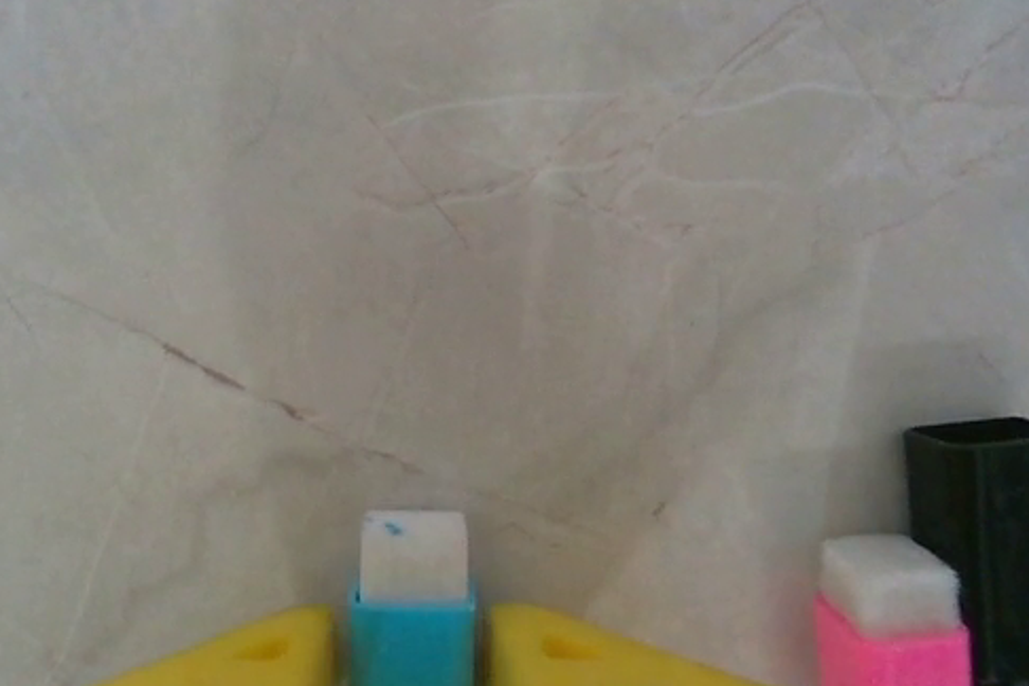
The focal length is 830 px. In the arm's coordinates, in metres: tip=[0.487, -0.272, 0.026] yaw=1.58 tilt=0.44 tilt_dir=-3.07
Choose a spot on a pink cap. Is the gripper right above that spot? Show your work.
Pink cap: at (898, 672)
Where the gripper would land: (414, 649)
Offset right in the image ≈ 0.047 m
Offset up in the image ≈ 0.003 m
Image right, in the arm's axes = (cos(yaw), sin(yaw)) = (cos(1.58), sin(1.58)) = (-0.009, 1.000)
Image up, in the arm's axes = (-sin(yaw), cos(yaw)) = (-1.000, -0.009)
Move = offset right × image right + offset up × image up = 0.047 × (-0.009, 1.000) + 0.003 × (-1.000, -0.009) = (-0.003, 0.047) m
Target = tip + move = (0.487, -0.272) + (-0.003, 0.047) = (0.484, -0.225) m
Distance to move = √((-0.003)² + 0.047²) = 0.047 m
Lined up (within 0.02 m)? 0.047 ≥ 0.02, so no
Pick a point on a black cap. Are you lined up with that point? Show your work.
Black cap: at (996, 534)
Where the gripper would land: (414, 649)
Offset right in the image ≈ 0.057 m
Offset up in the image ≈ 0.015 m
Image right, in the arm's axes = (cos(yaw), sin(yaw)) = (cos(1.58), sin(1.58)) = (-0.009, 1.000)
Image up, in the arm's axes = (-sin(yaw), cos(yaw)) = (-1.000, -0.009)
Move = offset right × image right + offset up × image up = 0.057 × (-0.009, 1.000) + 0.015 × (-1.000, -0.009) = (-0.016, 0.057) m
Target = tip + move = (0.487, -0.272) + (-0.016, 0.057) = (0.471, -0.215) m
Distance to move = √((-0.016)² + 0.057²) = 0.059 m
Lined up (within 0.02 m)? 0.059 ≥ 0.02, so no
